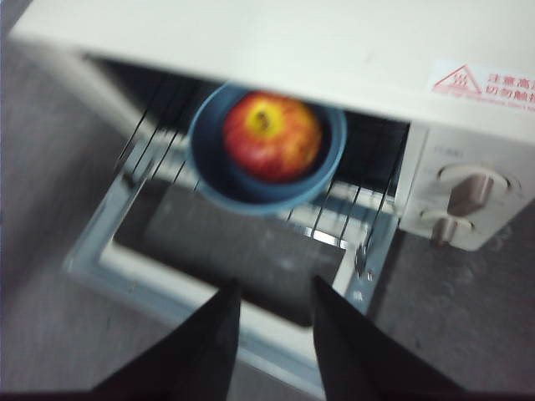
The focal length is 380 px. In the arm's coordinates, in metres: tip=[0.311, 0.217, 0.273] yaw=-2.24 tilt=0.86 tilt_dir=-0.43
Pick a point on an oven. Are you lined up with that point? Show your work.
Oven: at (437, 164)
Spot straight below the gripper: (345, 351)
Offset right in the image ≈ 0.072 m
Offset up in the image ≈ 0.083 m
Image right, in the arm's axes = (cos(yaw), sin(yaw)) = (cos(-2.24), sin(-2.24)) = (-0.620, -0.784)
Image up, in the arm's axes = (-sin(yaw), cos(yaw)) = (0.784, -0.620)
Move = offset right × image right + offset up × image up = 0.072 × (-0.620, -0.784) + 0.083 × (0.784, -0.620) = (0.020, -0.108) m
Goal = tip + move = (0.311, 0.217) + (0.020, -0.108) = (0.331, 0.109) m
Length of the move = √(0.020² + (-0.108)²) = 0.110 m
Lined up (within 0.02 m)? 0.110 ≥ 0.02, so no
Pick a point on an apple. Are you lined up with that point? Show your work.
Apple: at (272, 133)
Spot straight below the gripper: (345, 351)
Offset right in the image ≈ -0.029 m
Offset up in the image ≈ 0.133 m
Image right, in the arm's axes = (cos(yaw), sin(yaw)) = (cos(-2.24), sin(-2.24)) = (-0.620, -0.784)
Image up, in the arm's axes = (-sin(yaw), cos(yaw)) = (0.784, -0.620)
Move = offset right × image right + offset up × image up = -0.029 × (-0.620, -0.784) + 0.133 × (0.784, -0.620) = (0.122, -0.060) m
Goal = tip + move = (0.311, 0.217) + (0.122, -0.060) = (0.433, 0.157) m
Length of the move = √(0.122² + (-0.060)²) = 0.136 m
Lined up (within 0.02 m)? 0.136 ≥ 0.02, so no
